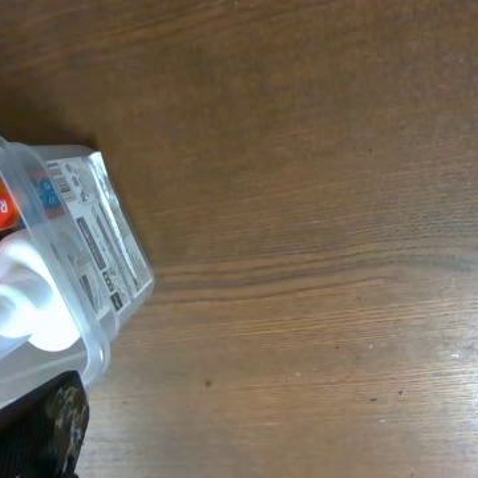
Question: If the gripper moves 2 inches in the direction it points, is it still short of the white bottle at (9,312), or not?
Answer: yes

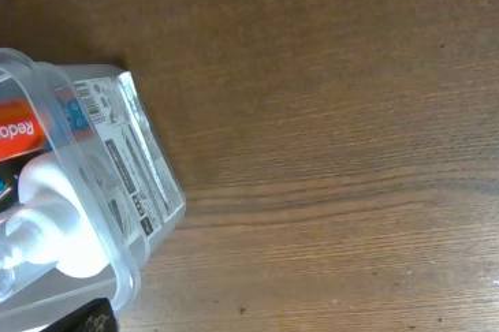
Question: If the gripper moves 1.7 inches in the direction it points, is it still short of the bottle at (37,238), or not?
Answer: yes

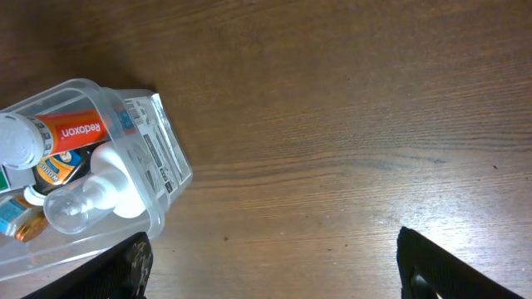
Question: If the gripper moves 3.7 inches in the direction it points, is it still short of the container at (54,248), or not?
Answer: yes

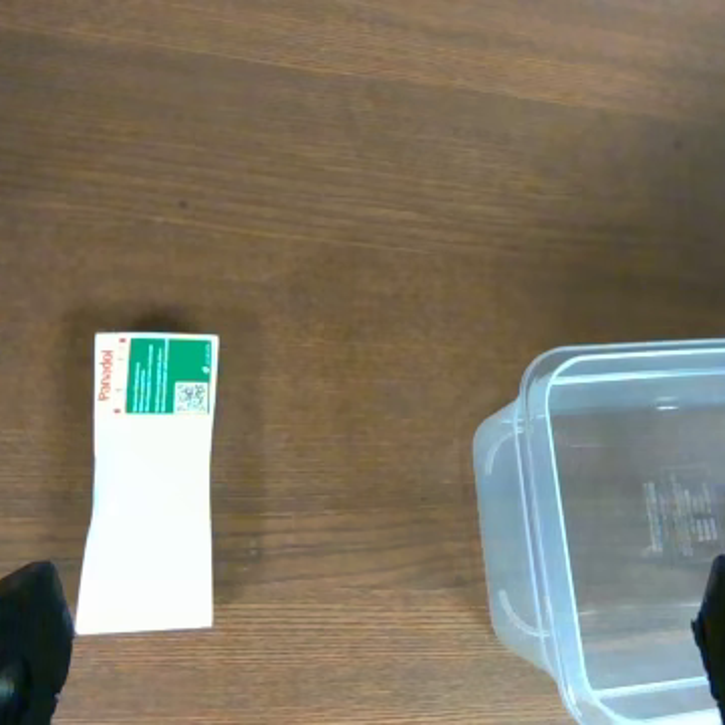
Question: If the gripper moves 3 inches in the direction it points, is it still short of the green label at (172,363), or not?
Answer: yes

